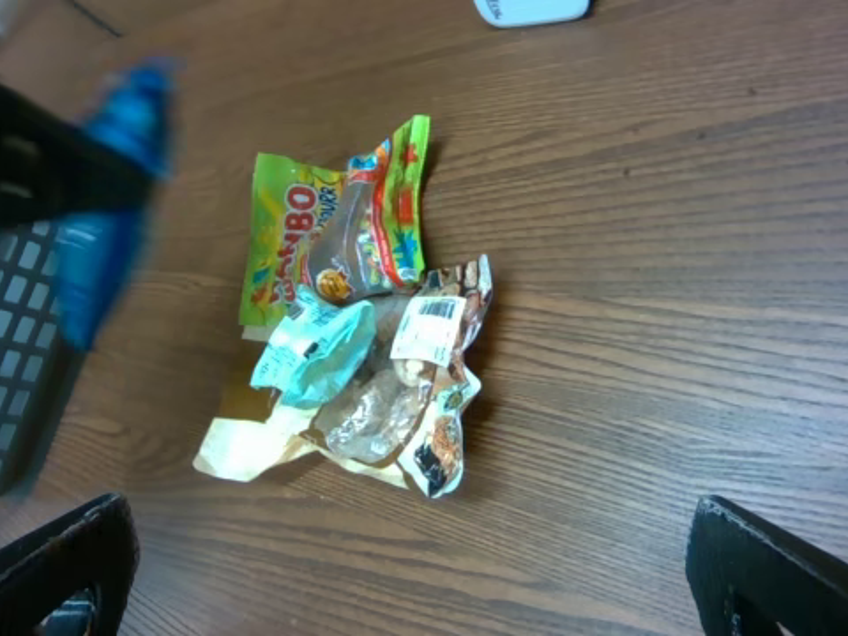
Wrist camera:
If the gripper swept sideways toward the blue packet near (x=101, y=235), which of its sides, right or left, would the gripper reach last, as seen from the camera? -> left
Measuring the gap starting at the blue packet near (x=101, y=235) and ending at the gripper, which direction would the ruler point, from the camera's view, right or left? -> right
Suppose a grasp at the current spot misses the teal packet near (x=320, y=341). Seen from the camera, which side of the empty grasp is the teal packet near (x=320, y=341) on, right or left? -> left
